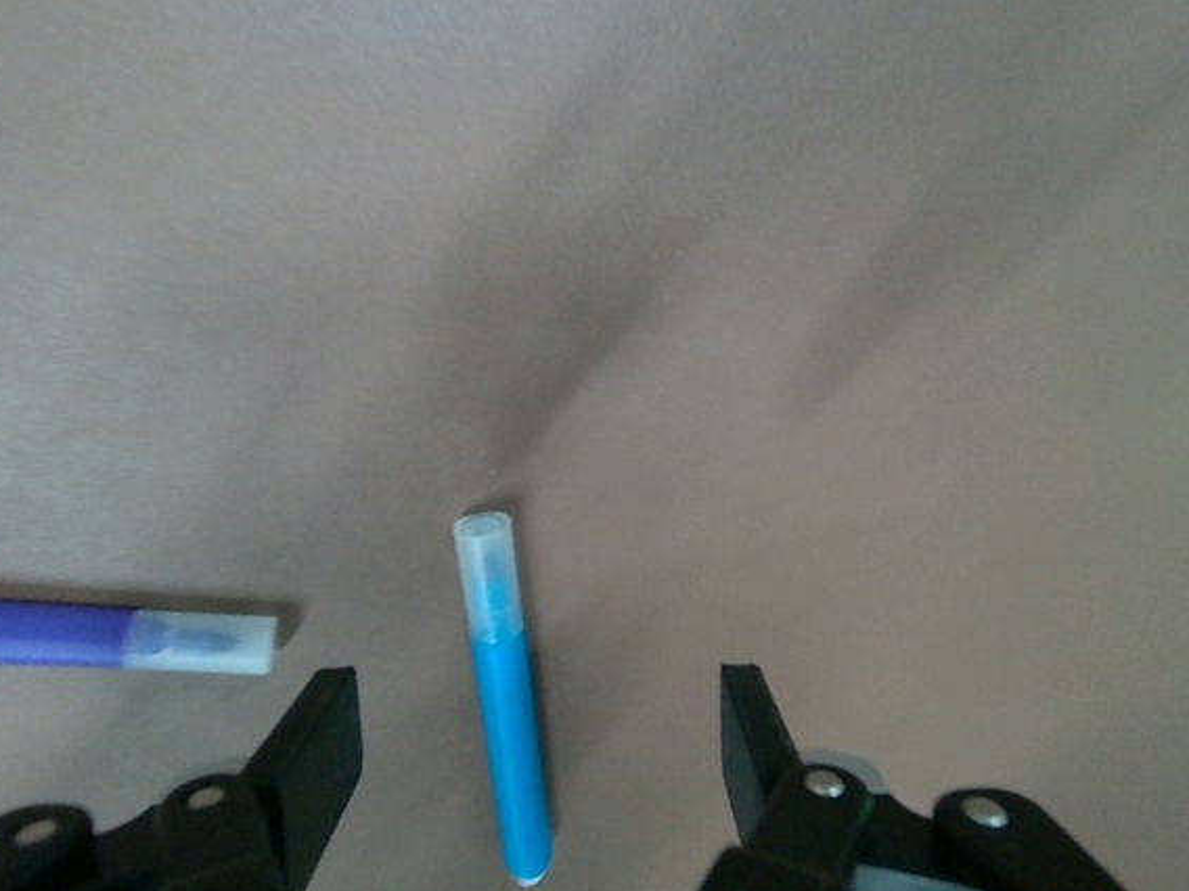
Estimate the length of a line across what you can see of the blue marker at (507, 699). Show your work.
Physical size ≈ 1.6 cm
Opposite edges: (480, 703), (536, 695)
Size in the image = √((536 − 480)² + (703 − 695)²) = 57 px
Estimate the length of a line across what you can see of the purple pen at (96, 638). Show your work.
Physical size ≈ 1.5 cm
Opposite edges: (96, 667), (98, 606)
Size in the image = √((98 − 96)² + (667 − 606)²) = 61 px
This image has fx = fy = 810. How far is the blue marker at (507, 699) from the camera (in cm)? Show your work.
Distance = focal length × physical size / size in the image = 810 × 1.6 / 57 = 22.7 cm
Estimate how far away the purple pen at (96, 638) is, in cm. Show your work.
Distance = focal length × physical size / size in the image = 810 × 1.5 / 61 = 19.9 cm
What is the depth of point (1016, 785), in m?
0.30
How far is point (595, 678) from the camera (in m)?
0.25
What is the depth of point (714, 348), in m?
0.22
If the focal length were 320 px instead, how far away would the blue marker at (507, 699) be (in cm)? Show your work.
Distance = focal length × physical size / size in the image = 320 × 1.6 / 57 = 9.0 cm
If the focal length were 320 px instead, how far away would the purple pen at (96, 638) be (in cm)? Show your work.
Distance = focal length × physical size / size in the image = 320 × 1.5 / 61 = 7.9 cm
